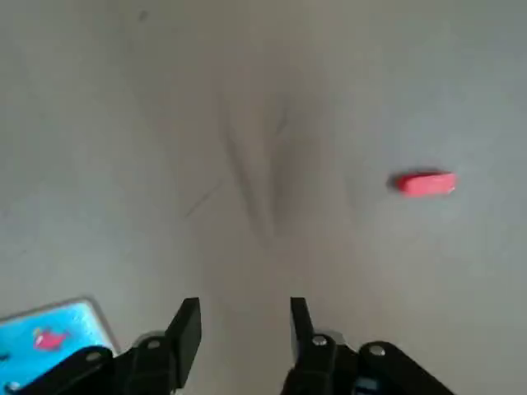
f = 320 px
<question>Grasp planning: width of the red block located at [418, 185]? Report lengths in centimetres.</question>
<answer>1.4 cm.</answer>
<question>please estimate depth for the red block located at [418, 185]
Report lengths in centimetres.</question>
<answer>20.6 cm.</answer>
